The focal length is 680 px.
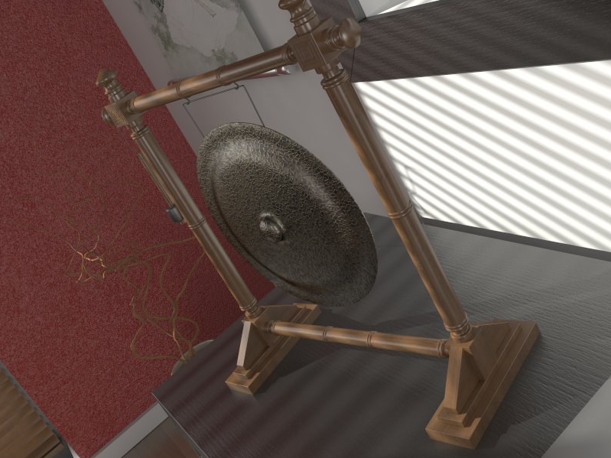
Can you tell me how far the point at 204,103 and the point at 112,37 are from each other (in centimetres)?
42

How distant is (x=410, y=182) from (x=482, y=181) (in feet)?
0.64

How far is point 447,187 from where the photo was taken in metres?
1.17

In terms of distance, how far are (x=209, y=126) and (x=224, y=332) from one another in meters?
0.87

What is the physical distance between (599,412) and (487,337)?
139 millimetres

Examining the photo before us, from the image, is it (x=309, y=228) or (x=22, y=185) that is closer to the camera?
(x=309, y=228)

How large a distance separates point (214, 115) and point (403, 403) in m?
1.18

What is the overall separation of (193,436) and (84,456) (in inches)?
52.3

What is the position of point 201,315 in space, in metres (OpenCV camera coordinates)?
(-0.35, 0.29, 2.29)

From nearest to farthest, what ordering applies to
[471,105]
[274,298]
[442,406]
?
[442,406]
[471,105]
[274,298]

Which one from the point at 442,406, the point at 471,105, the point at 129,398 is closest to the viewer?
the point at 442,406

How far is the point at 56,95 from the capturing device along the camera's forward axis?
6.45 ft

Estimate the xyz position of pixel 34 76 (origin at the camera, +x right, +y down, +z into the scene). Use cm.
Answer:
(-78, -44, 193)

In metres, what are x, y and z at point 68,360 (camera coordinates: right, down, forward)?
(-0.73, 0.40, 2.09)

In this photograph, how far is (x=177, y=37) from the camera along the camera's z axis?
65.0 inches

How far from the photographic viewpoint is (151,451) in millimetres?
2139

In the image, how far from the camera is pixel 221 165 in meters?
0.84

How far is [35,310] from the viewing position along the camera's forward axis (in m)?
2.02

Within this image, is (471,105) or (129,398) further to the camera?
(129,398)

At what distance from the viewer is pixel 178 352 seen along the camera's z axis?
2.27m

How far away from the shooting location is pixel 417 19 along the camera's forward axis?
926mm

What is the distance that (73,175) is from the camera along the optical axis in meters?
2.02

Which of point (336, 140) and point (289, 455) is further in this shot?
point (336, 140)
